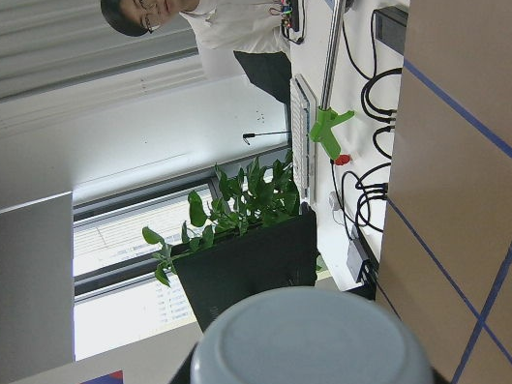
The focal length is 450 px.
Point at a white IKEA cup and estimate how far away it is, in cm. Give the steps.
Position in the image: (293, 357)
Opposite edges: (193, 358), (426, 358)
Span in pixels = 426 - 193 = 233 px
Physical span ≈ 6.0 cm
Depth = focal length × physical span / span in pixels = 450 × 6.0 / 233 = 11.6 cm
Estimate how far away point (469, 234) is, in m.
0.53
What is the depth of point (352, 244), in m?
1.13
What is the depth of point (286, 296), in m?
0.13
